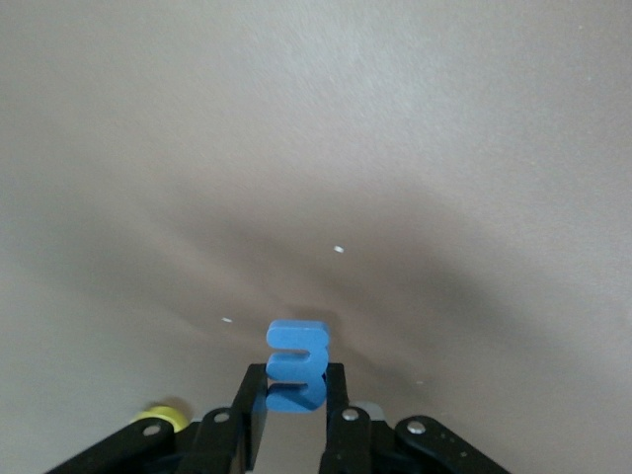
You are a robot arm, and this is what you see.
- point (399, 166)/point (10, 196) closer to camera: point (399, 166)
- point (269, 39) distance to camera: 167 millimetres
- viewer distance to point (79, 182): 192 millimetres
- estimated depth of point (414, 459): 102 millimetres
